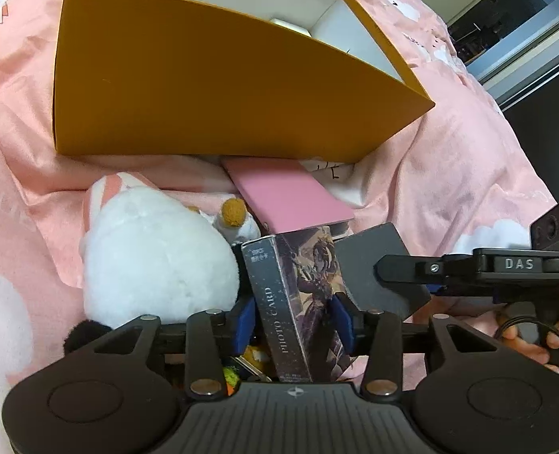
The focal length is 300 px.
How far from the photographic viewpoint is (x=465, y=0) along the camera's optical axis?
1.518 meters

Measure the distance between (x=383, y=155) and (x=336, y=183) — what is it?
0.201ft

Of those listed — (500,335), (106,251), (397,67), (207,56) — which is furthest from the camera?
(397,67)

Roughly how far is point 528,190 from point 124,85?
44.5 centimetres

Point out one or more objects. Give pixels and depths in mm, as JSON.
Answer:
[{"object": "photo-card box", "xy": [293, 281], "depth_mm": 126}]

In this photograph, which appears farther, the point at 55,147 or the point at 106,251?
the point at 55,147

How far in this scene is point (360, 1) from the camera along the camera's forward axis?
1.858 feet

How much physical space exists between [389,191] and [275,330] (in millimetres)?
230

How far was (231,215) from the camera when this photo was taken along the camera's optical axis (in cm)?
16.6

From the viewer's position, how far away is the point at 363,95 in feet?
0.663

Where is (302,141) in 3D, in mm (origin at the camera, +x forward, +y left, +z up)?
(244, -19, 72)

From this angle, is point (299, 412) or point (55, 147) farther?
point (55, 147)

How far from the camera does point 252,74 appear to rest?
153 mm

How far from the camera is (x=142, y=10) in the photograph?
3.57 inches

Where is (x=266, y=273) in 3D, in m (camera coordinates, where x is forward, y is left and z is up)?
(0.124, 0.006, -0.020)

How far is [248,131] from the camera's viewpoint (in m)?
0.207

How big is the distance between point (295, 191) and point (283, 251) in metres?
0.110

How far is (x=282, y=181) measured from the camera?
0.234m
